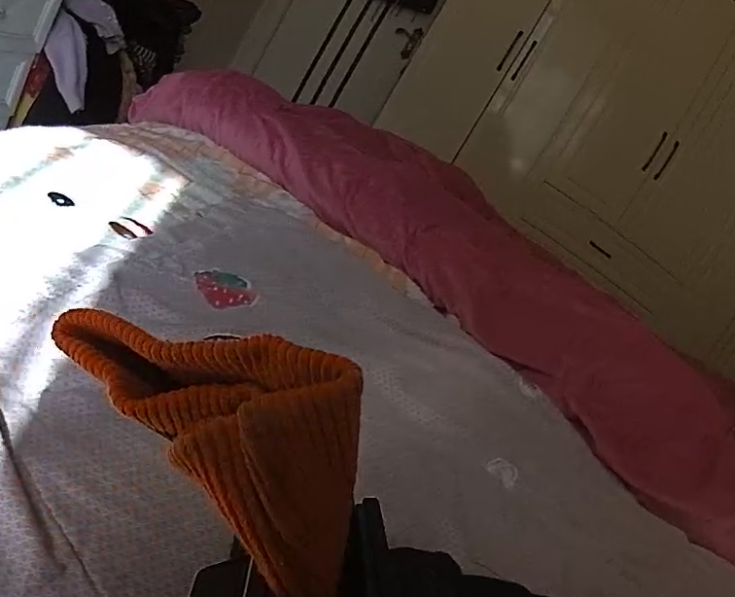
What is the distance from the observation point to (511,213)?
2711 millimetres

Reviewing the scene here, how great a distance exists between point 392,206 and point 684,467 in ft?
1.693

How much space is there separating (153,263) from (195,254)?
2.50 inches

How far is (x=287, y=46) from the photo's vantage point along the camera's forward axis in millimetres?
3242

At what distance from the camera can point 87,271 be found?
0.395 m

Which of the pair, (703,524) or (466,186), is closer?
(703,524)

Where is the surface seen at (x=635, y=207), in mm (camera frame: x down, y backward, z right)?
(-451, -2594, 1252)

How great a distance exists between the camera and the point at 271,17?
3189 mm

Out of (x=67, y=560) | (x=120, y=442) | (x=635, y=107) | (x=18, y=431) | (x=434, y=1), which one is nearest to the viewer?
(x=67, y=560)

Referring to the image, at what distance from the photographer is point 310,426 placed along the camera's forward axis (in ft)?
0.264

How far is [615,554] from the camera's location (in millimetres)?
468

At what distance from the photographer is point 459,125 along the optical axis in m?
2.638

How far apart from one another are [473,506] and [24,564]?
31.2 centimetres

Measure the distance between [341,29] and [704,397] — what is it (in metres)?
3.031

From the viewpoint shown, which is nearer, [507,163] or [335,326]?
[335,326]

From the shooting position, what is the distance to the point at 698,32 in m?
2.295

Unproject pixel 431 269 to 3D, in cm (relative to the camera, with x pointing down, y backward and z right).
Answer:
(-3.8, -77.6, 8.3)

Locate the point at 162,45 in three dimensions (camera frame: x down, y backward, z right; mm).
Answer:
(-909, -1886, -690)

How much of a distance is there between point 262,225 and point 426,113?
2189 millimetres

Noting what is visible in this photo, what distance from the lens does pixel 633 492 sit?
604 mm

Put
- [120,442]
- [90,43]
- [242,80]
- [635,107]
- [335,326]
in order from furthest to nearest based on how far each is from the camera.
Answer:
[635,107] → [90,43] → [242,80] → [335,326] → [120,442]

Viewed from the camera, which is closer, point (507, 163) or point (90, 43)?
point (90, 43)

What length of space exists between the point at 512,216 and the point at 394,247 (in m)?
2.050
